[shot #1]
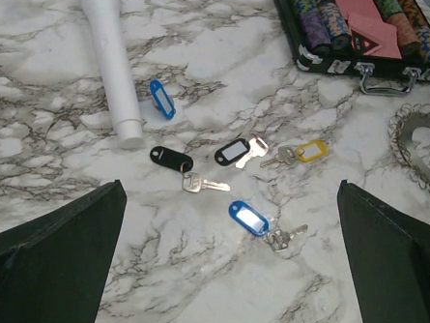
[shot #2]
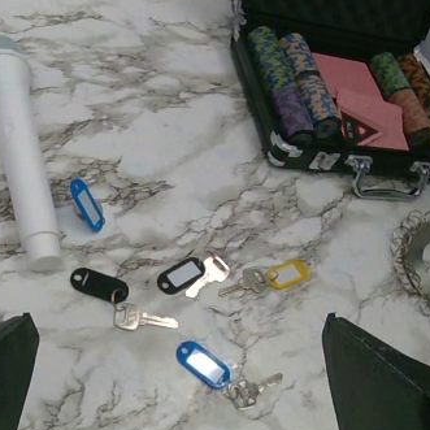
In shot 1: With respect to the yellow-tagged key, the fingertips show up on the left side of the frame.
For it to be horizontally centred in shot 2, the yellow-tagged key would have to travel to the left.
